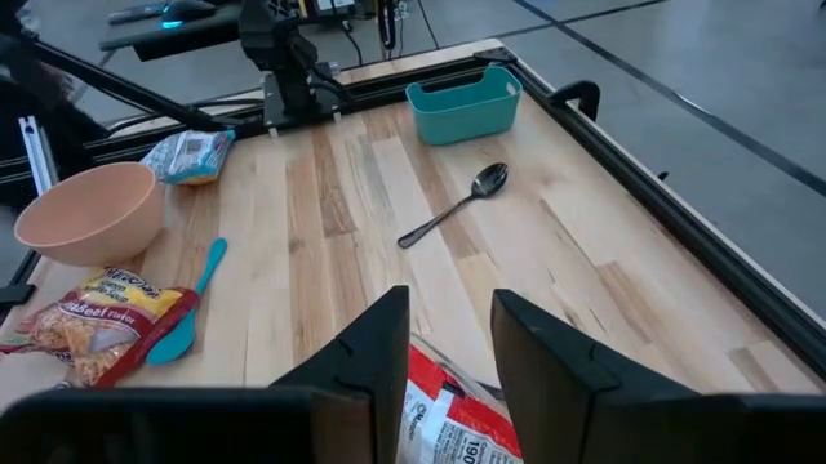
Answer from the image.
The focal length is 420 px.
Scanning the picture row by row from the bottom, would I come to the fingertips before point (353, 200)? Yes.
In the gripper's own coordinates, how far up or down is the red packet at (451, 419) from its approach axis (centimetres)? Move 10.8 centimetres down.
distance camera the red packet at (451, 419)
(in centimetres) 21.3 centimetres or so.
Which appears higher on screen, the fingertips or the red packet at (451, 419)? The fingertips are higher in the picture.
